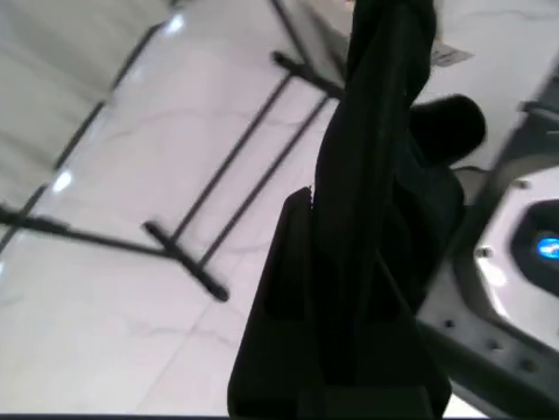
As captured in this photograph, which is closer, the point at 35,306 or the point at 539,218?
the point at 539,218

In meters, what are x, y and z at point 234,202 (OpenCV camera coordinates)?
(-0.142, -0.024, 1.221)

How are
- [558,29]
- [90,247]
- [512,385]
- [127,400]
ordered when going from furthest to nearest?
[90,247] > [127,400] > [558,29] > [512,385]

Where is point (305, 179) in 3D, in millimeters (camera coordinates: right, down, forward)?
(80, -93, 1149)

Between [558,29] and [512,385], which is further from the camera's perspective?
[558,29]

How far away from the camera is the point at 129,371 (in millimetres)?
1191

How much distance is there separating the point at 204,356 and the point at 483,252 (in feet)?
3.270

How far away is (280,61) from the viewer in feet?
4.213

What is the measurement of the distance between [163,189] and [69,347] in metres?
0.627

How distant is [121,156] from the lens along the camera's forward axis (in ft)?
4.742

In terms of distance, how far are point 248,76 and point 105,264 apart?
0.832 metres

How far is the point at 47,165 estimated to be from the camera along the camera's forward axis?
4.853 feet

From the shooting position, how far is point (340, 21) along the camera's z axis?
2.479 feet

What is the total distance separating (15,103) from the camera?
132.9 cm

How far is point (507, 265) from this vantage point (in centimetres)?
27.2

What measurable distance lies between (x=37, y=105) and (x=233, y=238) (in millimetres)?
898

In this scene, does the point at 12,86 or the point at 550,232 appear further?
the point at 12,86

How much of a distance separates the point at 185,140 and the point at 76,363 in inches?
33.20

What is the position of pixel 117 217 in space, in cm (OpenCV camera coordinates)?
(-58.7, 2.7, 137.7)

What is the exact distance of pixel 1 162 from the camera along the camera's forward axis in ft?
4.429

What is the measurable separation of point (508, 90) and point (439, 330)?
983 millimetres

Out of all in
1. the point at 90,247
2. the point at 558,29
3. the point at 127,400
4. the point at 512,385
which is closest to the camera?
the point at 512,385

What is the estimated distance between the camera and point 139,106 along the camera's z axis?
58.32 inches
